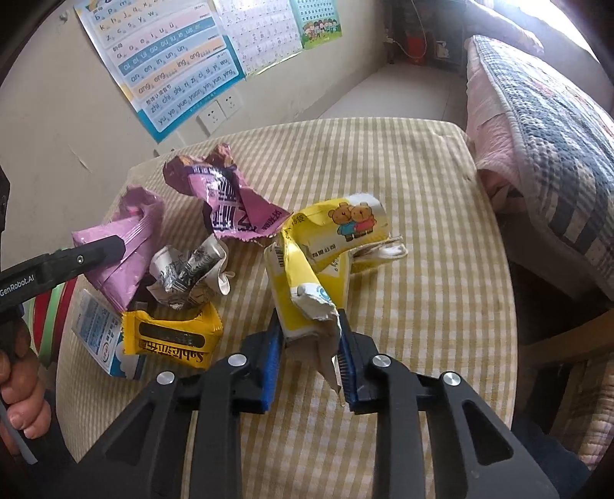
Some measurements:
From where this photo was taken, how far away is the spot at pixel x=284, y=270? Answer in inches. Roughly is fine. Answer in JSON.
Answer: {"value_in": 5}
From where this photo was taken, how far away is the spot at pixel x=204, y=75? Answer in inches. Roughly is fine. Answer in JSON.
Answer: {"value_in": 20}
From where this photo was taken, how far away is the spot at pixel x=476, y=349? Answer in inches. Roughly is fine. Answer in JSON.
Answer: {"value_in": 4}
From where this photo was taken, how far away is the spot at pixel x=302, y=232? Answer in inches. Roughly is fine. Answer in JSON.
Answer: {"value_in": 5}
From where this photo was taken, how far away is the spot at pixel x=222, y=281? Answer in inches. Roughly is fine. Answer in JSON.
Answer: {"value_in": 6}
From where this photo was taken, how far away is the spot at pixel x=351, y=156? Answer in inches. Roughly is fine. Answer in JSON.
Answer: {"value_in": 8}
